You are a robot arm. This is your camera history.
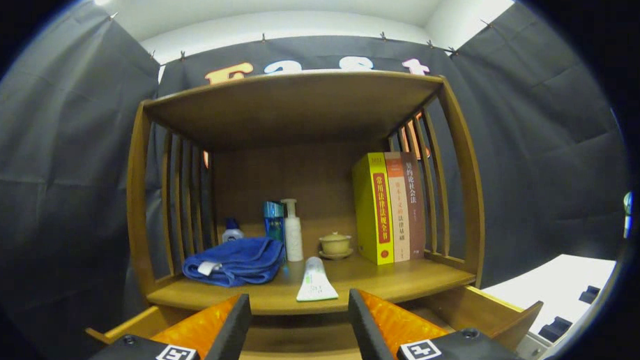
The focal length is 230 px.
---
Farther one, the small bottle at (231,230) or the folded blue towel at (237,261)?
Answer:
the small bottle
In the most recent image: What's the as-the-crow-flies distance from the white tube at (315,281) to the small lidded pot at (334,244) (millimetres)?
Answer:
191 millimeters
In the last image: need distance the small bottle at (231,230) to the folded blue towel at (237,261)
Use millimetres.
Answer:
191 millimeters
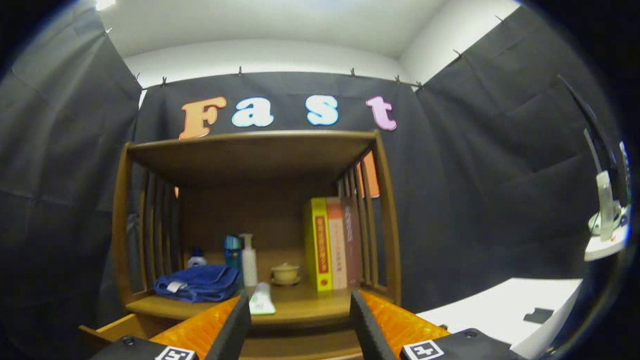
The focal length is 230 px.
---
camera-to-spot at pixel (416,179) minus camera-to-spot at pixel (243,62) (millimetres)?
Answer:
-322 millimeters
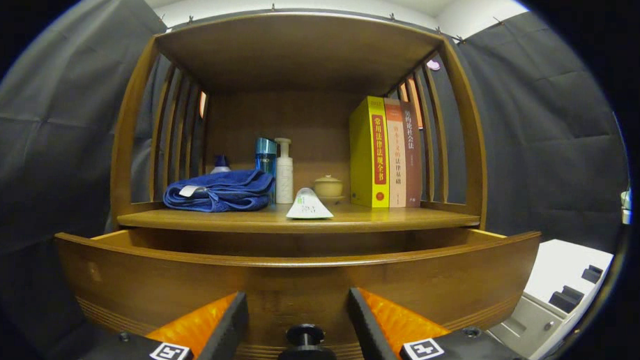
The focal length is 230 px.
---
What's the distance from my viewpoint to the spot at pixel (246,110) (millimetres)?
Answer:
650 millimeters
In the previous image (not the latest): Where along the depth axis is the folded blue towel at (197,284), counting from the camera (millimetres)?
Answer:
444 millimeters
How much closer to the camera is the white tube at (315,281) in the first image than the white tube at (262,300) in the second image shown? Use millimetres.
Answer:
81 millimeters
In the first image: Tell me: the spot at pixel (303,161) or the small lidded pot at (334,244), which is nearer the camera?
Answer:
the small lidded pot at (334,244)
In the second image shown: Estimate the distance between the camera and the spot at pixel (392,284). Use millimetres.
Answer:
391 millimeters
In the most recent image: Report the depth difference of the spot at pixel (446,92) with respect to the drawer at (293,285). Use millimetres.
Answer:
838 millimeters
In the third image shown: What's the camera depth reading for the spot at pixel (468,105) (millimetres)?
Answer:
307 millimeters
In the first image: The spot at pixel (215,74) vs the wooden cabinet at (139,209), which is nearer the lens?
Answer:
the wooden cabinet at (139,209)
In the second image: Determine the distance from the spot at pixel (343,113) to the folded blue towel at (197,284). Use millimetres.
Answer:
1255 millimeters
